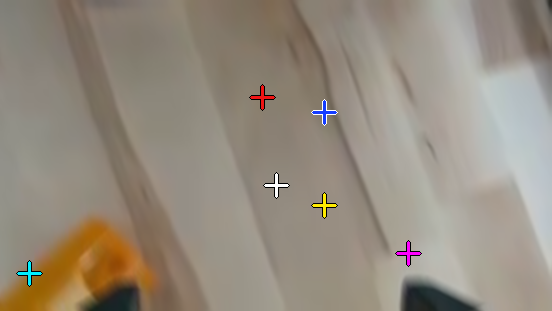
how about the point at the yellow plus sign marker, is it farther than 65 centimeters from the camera No
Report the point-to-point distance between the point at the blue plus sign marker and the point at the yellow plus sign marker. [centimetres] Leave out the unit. 4.5
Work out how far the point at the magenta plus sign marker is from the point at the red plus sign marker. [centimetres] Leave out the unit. 10.2
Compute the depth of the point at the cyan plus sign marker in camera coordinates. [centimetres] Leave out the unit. 25.7
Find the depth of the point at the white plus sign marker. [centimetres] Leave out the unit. 29.2
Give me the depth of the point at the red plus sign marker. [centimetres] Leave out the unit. 30.0
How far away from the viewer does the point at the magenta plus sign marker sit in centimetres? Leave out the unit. 29.8
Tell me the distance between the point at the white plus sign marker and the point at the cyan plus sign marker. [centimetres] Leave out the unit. 11.8
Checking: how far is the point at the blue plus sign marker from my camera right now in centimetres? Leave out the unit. 30.4
